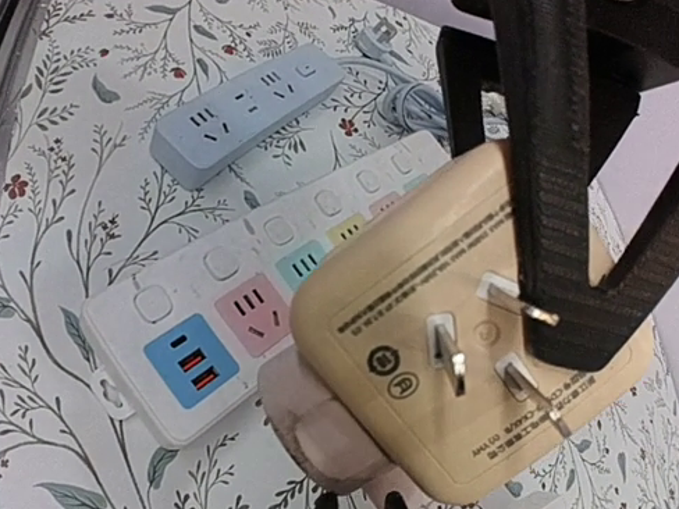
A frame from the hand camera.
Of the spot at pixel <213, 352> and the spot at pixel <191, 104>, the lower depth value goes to the spot at pixel <213, 352>.
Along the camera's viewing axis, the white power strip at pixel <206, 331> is 0.211 m out.
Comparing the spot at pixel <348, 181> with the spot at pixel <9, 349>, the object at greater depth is the spot at pixel <348, 181>.
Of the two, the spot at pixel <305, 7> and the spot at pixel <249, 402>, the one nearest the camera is the spot at pixel <249, 402>.
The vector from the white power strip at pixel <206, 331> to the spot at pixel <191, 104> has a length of 0.141 m.
